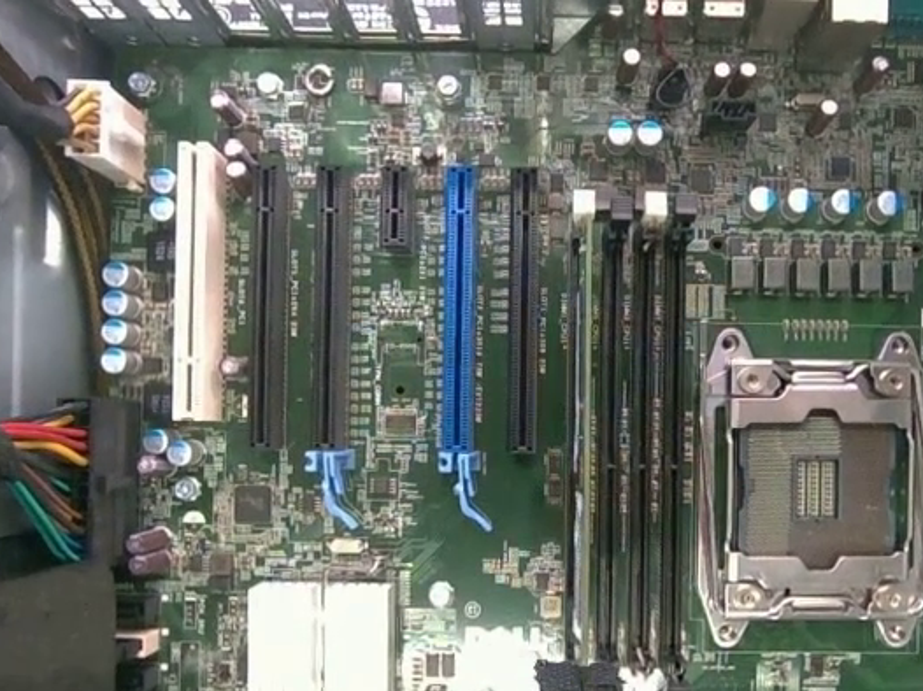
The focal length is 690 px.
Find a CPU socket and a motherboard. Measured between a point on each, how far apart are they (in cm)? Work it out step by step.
CPU socket: at (816, 486), depth ≈ 22.4 cm
Motherboard: at (629, 349), depth ≈ 22.5 cm
Difference in the image plane ≈ 7.5 cm
Depth difference = 22.5 − 22.4 = 0.1 cm
Distance = √(difference in the image plane² + depth difference²) = √(7.5² + 0.1²) = 7.5 cm
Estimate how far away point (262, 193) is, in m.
0.215
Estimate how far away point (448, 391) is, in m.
0.217
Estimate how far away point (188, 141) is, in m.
0.225
